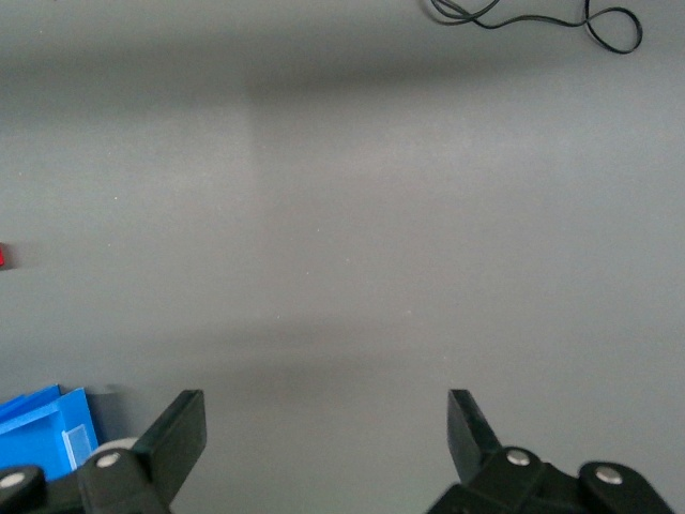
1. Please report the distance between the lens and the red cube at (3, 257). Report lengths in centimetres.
62.2 cm
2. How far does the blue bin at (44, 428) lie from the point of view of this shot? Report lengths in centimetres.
58.7 cm
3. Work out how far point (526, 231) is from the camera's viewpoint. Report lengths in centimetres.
57.1 cm
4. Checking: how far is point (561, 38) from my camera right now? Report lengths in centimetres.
53.4 cm
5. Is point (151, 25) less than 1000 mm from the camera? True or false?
True
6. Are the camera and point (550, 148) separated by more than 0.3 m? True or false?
True
